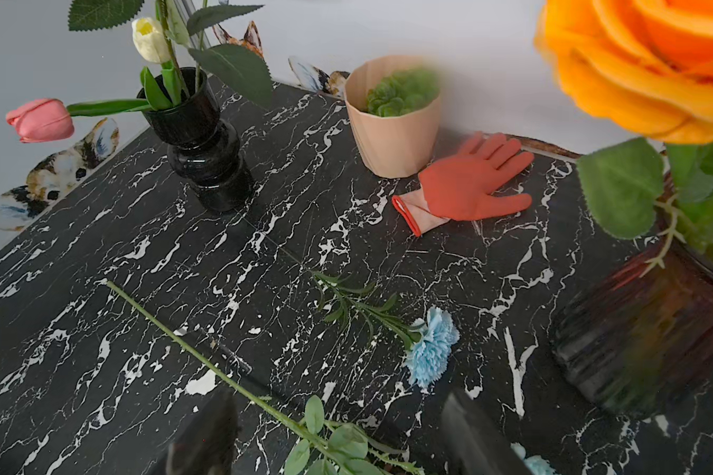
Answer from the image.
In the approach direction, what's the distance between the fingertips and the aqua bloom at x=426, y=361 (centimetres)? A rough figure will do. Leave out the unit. 18
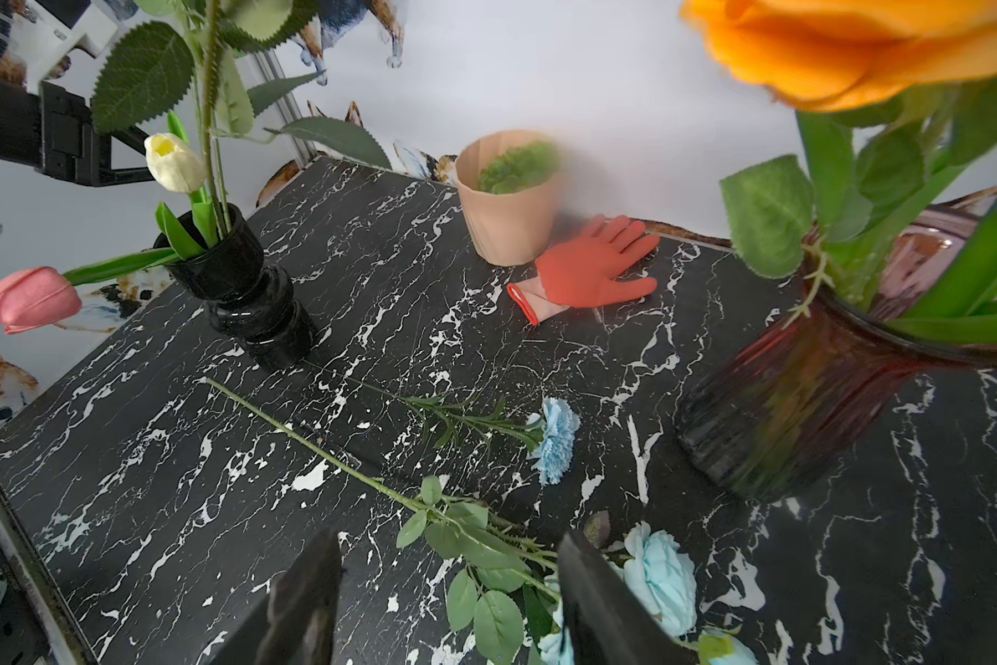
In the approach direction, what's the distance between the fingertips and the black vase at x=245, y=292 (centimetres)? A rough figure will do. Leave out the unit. 32
